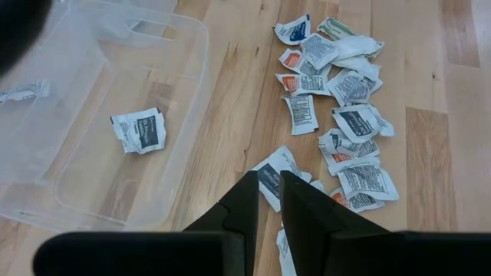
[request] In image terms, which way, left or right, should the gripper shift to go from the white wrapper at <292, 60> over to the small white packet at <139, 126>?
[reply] Left
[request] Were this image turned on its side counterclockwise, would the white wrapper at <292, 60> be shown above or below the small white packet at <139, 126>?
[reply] Above
